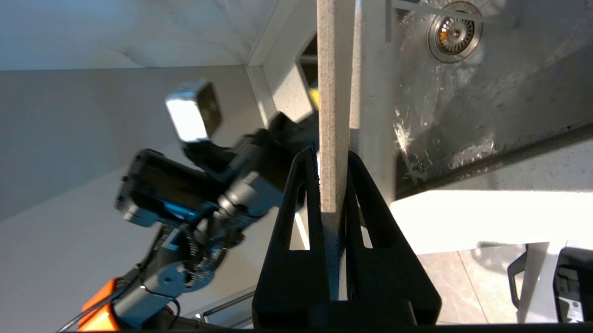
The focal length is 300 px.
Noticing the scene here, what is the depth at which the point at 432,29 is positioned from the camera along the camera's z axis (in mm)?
654

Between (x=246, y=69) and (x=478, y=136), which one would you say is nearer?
(x=478, y=136)

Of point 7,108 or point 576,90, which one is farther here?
point 7,108

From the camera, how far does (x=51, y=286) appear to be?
54.2 centimetres

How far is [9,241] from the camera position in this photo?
1.738 feet

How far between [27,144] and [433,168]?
879mm

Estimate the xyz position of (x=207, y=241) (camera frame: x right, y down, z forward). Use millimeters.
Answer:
(-87, 69, 282)

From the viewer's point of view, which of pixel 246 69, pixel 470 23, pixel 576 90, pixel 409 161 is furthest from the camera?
pixel 246 69

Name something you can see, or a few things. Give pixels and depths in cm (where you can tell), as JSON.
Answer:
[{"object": "thin cutting board", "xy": [332, 93]}, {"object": "drain", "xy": [454, 30], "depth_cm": 61.0}]

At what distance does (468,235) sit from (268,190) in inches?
12.98

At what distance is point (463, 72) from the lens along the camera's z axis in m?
0.608

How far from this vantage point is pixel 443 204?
455 mm

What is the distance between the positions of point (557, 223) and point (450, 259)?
116.8 cm

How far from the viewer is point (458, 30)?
23.61 inches

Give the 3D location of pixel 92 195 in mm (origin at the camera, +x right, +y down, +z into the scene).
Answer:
(-438, 58, 623)

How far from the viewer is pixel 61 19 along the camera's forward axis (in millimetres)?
565

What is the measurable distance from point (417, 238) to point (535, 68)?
0.353 m

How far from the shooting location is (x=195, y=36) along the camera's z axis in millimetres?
754
